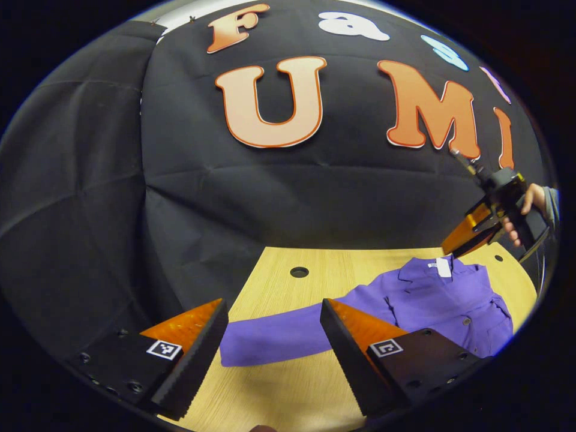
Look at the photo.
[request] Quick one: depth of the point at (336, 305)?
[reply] 12.8 cm
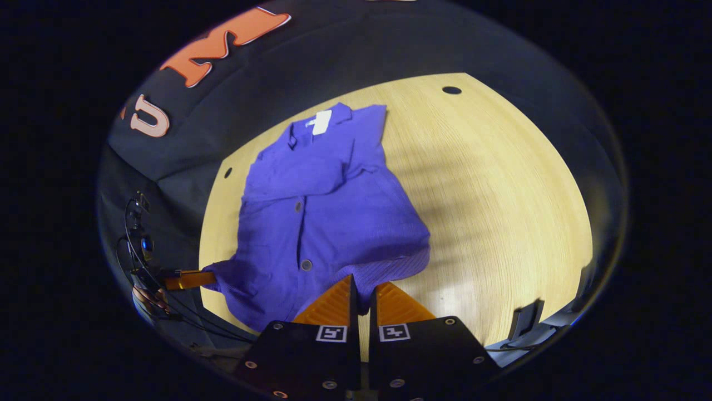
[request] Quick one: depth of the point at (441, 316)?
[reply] 17.5 cm
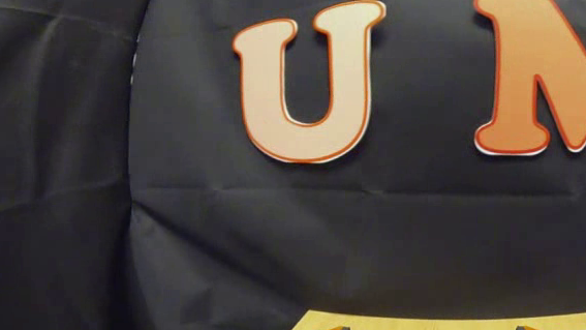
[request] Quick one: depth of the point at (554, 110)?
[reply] 40.4 cm
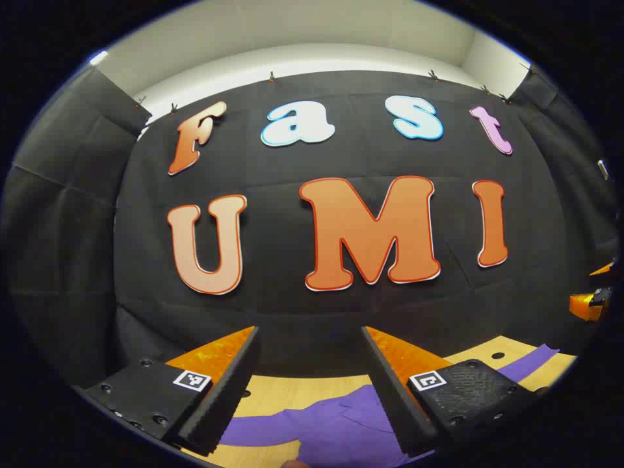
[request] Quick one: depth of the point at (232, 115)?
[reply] 62.3 cm
